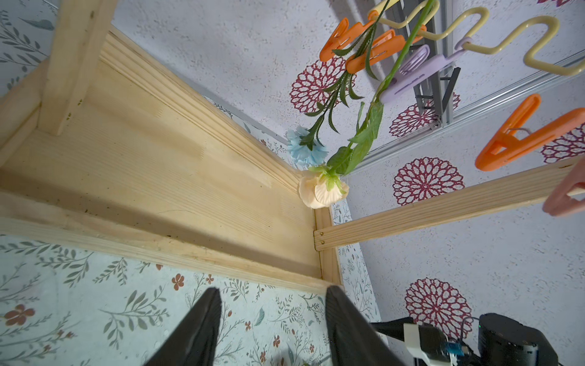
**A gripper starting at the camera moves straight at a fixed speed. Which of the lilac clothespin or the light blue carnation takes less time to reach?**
the lilac clothespin

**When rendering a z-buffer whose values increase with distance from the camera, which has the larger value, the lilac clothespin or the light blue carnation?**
the light blue carnation

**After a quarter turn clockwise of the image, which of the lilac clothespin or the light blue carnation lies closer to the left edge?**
the light blue carnation

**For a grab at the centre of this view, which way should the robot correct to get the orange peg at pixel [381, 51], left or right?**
right

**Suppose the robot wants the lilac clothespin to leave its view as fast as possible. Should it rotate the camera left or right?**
left

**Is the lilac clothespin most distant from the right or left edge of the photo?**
left

